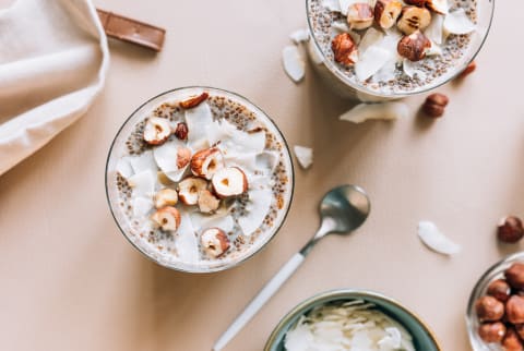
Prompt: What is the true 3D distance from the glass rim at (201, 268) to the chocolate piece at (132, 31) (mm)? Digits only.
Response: 124

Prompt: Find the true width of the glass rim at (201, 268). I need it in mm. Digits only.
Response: 85

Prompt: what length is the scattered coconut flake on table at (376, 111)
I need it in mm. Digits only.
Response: 34

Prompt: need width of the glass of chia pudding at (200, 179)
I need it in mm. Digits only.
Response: 84

